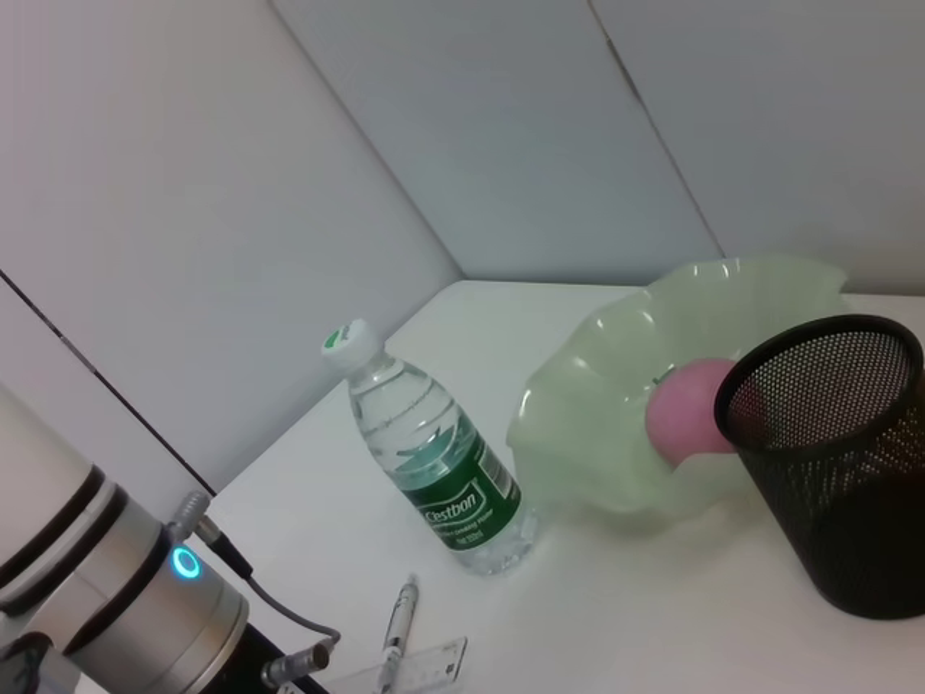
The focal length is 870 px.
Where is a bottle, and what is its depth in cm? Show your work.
Location: (435, 463)
Edges: (340, 330), (516, 564)
Size in the image = √((516 − 340)² + (564 − 330)²) = 293 px
Real size ≈ 18.1 cm
Distance from the camera = focal length × real size / size in the image = 870 × 18.1 / 293 = 53.7 cm
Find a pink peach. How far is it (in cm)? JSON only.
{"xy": [688, 412], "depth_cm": 47.6}
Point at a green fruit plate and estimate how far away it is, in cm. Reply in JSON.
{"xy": [607, 421], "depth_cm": 57.9}
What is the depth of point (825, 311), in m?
0.502
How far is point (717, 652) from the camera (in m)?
0.407
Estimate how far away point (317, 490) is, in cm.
77.6
